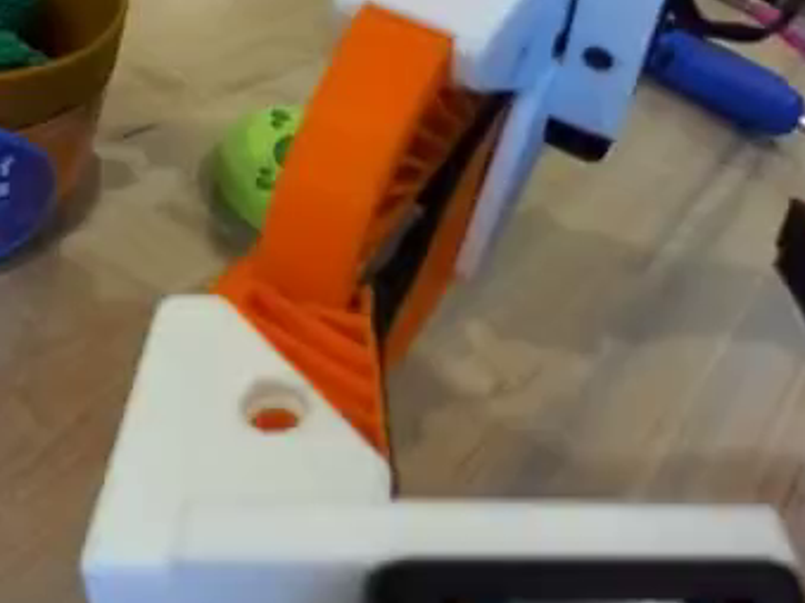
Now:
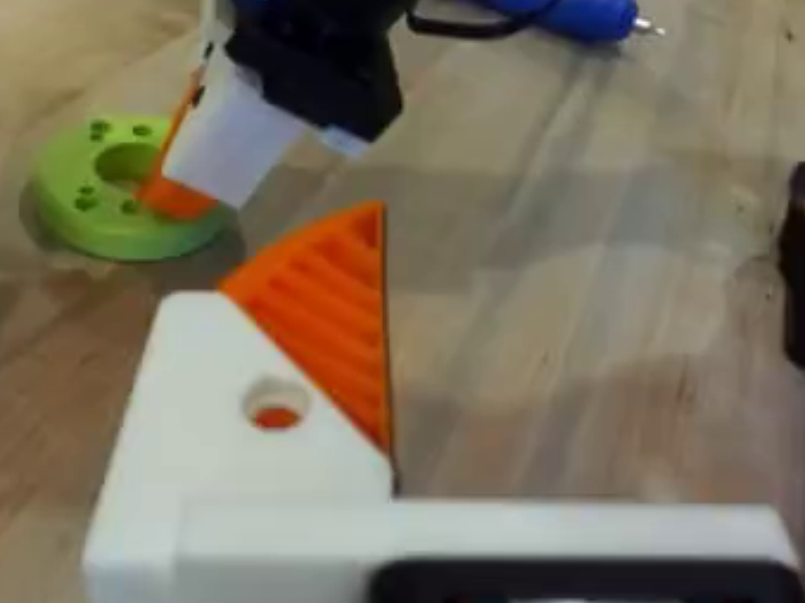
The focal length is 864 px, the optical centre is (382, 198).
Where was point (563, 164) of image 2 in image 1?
[705, 243]
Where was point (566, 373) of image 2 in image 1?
[679, 443]
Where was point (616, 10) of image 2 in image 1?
[783, 104]
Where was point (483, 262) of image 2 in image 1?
[612, 317]
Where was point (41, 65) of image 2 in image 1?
[233, 47]
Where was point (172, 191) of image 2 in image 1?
hidden
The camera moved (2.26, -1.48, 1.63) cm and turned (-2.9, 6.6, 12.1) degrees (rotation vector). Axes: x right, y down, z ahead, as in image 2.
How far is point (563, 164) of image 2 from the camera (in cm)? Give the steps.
Match in image 1: (705, 243)
Lens distortion: small
Corrected for the turn = (705, 243) rotated by (2.9, -6.6, -12.1) degrees = (594, 143)
Parallax in x = 594 - 563 = 31 px
Pixels from centre = 594 - 382 = 212 px
Depth = (focal length * move right - pixels from centre * move ahead) / parallax = (864 * 2.26 - 212 * 1.63) / 31 = (1952.64 - 345.56) / 31 = 1607.08 / 31 = 51.8 cm
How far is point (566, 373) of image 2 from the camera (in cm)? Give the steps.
Match in image 1: (679, 443)
Lens distortion: small
Corrected for the turn = (679, 443) rotated by (2.9, -6.6, -12.1) degrees = (607, 335)
Parallax in x = 607 - 566 = 41 px
Pixels from centre = 607 - 382 = 225 px
Depth = (focal length * move right - pixels from centre * move ahead) / parallax = (864 * 2.26 - 225 * 1.63) / 41 = (1952.64 - 366.75) / 41 = 1585.89 / 41 = 38.7 cm
